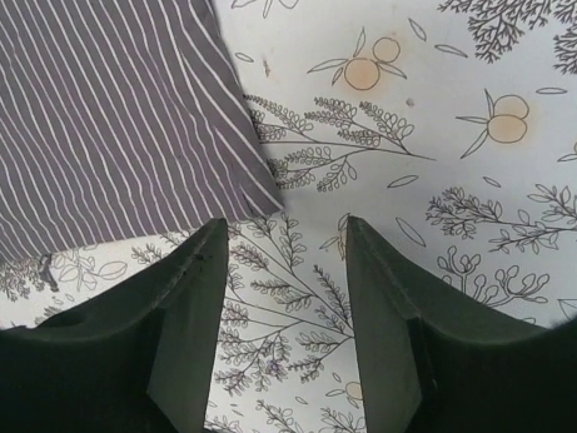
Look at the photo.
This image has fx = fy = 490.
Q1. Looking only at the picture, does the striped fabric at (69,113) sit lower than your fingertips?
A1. no

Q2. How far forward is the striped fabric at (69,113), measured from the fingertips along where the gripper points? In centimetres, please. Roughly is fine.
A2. 7

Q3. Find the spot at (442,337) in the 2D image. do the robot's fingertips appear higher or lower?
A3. higher

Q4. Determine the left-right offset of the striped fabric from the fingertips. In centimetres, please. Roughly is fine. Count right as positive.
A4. -10

